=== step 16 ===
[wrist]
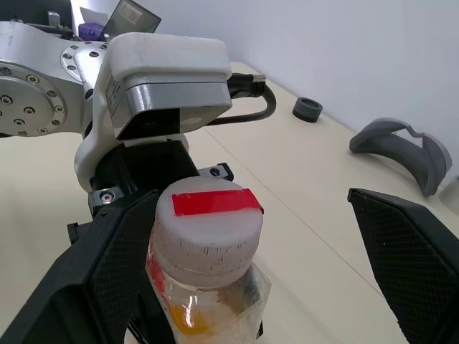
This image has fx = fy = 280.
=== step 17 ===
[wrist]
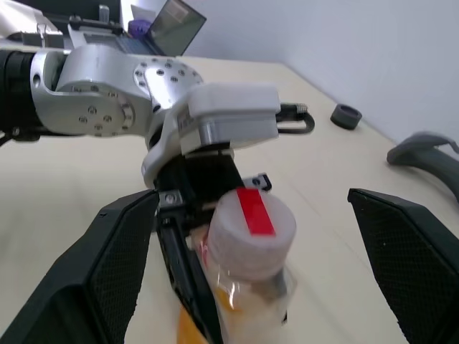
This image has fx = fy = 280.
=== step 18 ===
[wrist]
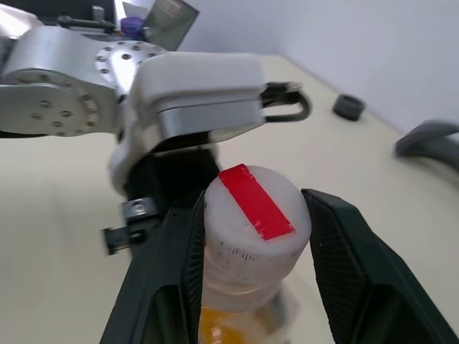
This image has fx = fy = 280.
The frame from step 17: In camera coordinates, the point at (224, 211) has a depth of 129 millimeters.
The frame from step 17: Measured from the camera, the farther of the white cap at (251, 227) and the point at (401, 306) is the white cap at (251, 227).
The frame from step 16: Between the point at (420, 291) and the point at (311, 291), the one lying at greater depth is the point at (311, 291).
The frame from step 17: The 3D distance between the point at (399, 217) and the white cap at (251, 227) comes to 61 millimeters.
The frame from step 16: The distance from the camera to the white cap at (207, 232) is 98 millimeters.
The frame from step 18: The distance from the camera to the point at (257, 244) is 80 millimeters.
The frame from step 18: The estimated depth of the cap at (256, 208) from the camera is 88 millimeters.
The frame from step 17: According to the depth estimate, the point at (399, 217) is 75 millimeters from the camera.
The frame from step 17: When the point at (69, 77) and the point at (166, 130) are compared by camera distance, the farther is the point at (69, 77).
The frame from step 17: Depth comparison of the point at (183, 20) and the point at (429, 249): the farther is the point at (183, 20).
